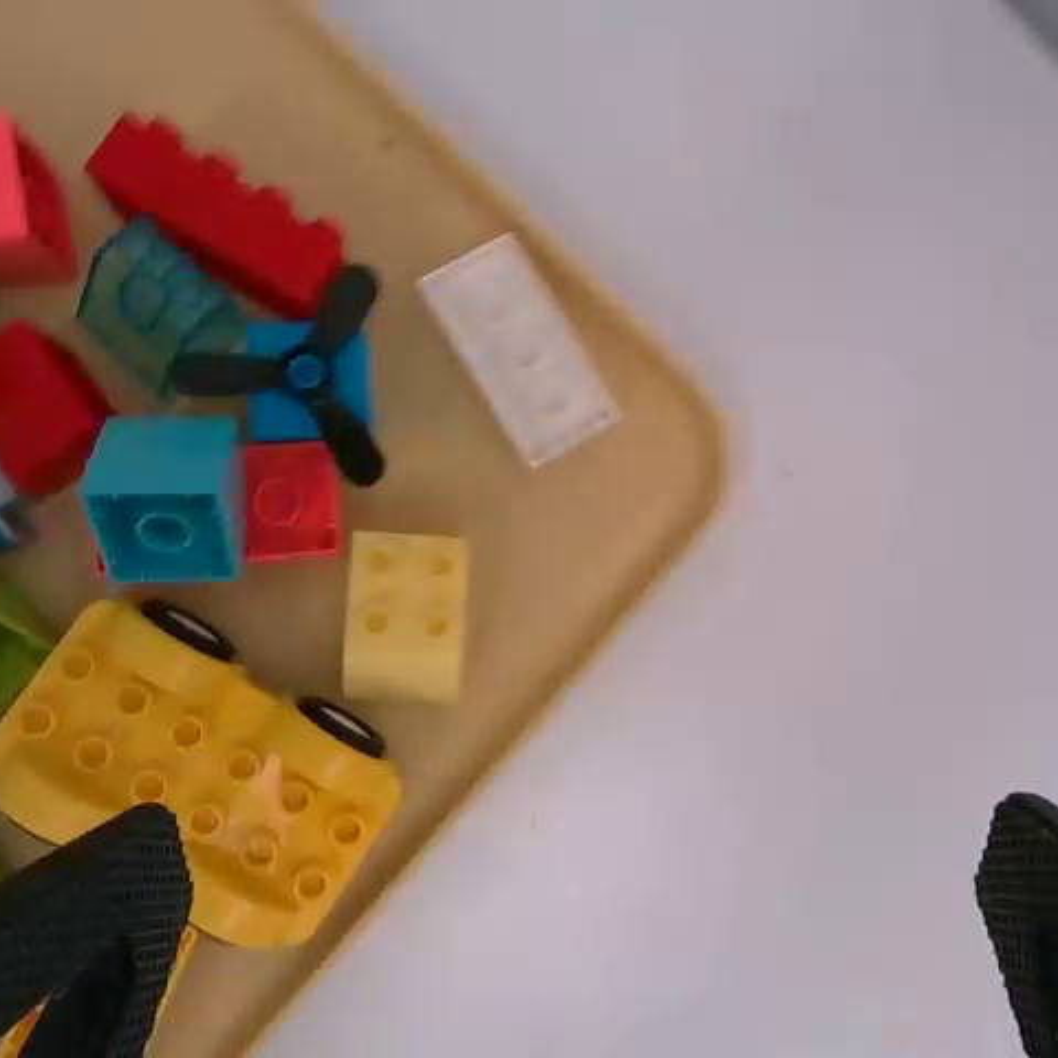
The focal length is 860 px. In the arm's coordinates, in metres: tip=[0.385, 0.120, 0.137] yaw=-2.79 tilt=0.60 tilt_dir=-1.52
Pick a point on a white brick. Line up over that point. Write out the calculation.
White brick: pixel (521, 353)
Where the gripper would land: (478, 716)
Offset right in the picture ≈ 0.010 m
Offset up in the picture ≈ 0.106 m
Picture right, in the arm's axes = (cos(yaw), sin(yaw)) = (cos(-2.79), sin(-2.79)) = (-0.939, -0.344)
Picture up, in the arm's axes = (-sin(yaw), cos(yaw)) = (0.344, -0.939)
Move = offset right * picture right + offset up * picture up = 0.010 * (-0.939, -0.344) + 0.106 * (0.344, -0.939) = (0.027, -0.103) m
New position = tip + move = (0.385, 0.120) + (0.027, -0.103) = (0.412, 0.017) m
Distance to move = sqrt(0.027^2 + (-0.103)^2) = 0.106 m
Lined up to begin with (within 0.02 m)? 0.106 >= 0.02, so no
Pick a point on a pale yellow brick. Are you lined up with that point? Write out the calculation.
Pale yellow brick: pixel (406, 618)
Where the gripper would land: (478, 716)
Offset right in the picture ≈ -0.022 m
Offset up in the picture ≈ 0.028 m
Picture right, in the arm's axes = (cos(yaw), sin(yaw)) = (cos(-2.79), sin(-2.79)) = (-0.939, -0.344)
Picture up, in the arm's axes = (-sin(yaw), cos(yaw)) = (0.344, -0.939)
Move = offset right * picture right + offset up * picture up = -0.022 * (-0.939, -0.344) + 0.028 * (0.344, -0.939) = (0.030, -0.019) m
New position = tip + move = (0.385, 0.120) + (0.030, -0.019) = (0.415, 0.101) m
Distance to move = sqrt(0.030^2 + (-0.019)^2) = 0.036 m
Lined up (within 0.02 m)? 0.036 >= 0.02, so no
